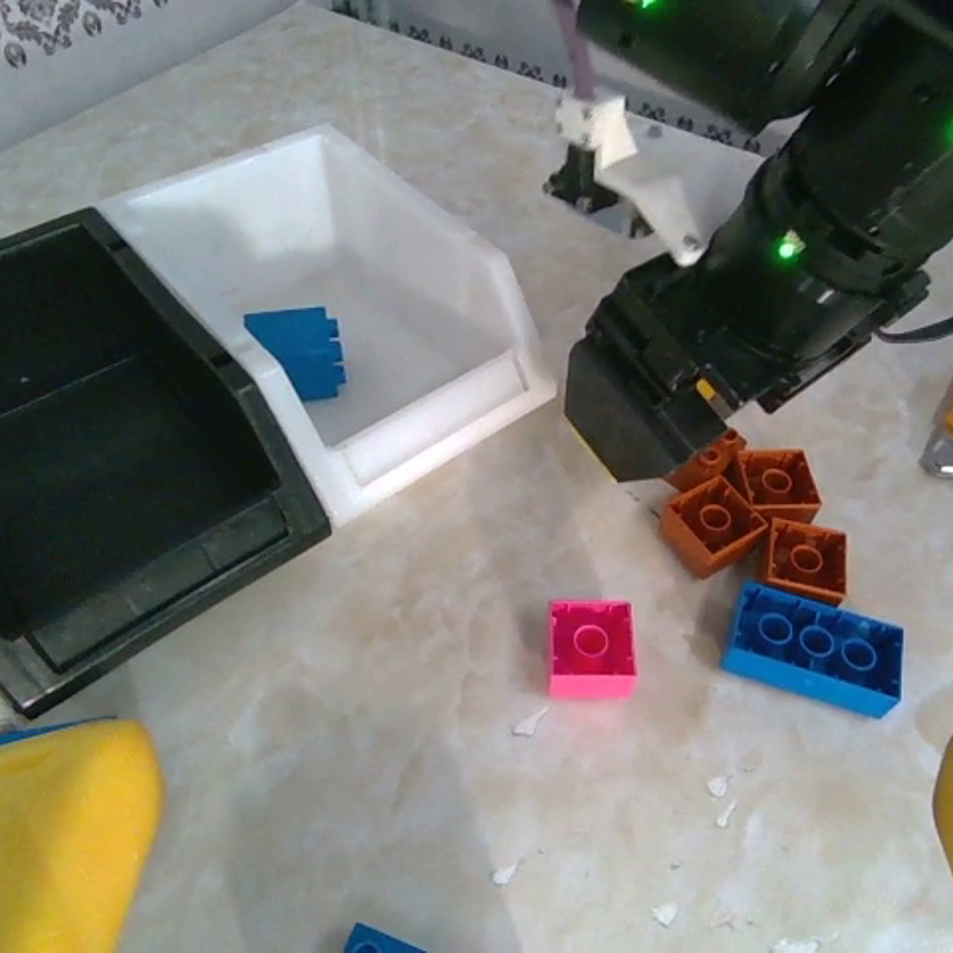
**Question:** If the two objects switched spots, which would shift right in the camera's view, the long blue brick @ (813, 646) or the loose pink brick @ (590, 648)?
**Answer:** the loose pink brick

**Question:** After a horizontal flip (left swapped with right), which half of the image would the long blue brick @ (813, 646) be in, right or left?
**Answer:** left

